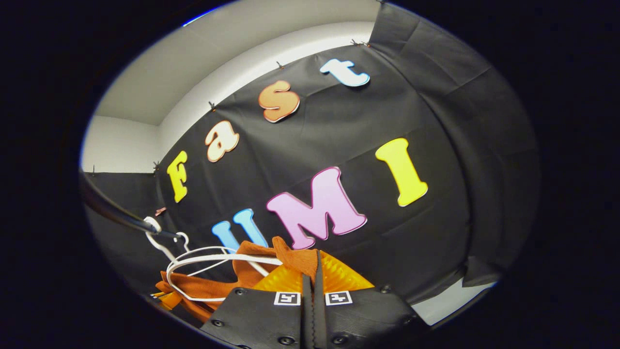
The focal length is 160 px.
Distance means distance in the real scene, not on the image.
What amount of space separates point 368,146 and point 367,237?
1.278ft

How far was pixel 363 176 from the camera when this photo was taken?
21.44 inches

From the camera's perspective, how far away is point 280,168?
60.5 centimetres

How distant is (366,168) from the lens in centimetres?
54.5

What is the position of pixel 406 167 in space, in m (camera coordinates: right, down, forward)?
(0.368, -0.046, 0.517)

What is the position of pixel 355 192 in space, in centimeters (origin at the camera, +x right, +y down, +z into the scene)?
(15.9, 5.8, 54.3)

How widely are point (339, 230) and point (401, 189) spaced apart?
11.44 inches

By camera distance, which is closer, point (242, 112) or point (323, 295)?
point (323, 295)

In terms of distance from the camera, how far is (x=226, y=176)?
64.7cm

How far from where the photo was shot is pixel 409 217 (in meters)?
0.499

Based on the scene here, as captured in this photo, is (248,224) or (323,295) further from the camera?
(248,224)

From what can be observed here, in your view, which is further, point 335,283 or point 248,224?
point 248,224

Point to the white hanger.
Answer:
[204, 257]

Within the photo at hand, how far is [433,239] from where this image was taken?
1.540 ft

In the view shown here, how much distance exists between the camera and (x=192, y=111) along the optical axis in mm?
931

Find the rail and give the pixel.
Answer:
(111, 211)

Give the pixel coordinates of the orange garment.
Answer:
(204, 288)

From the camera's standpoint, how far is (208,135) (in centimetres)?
69.1

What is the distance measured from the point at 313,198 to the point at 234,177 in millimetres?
372

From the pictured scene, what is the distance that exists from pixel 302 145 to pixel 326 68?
0.508 m
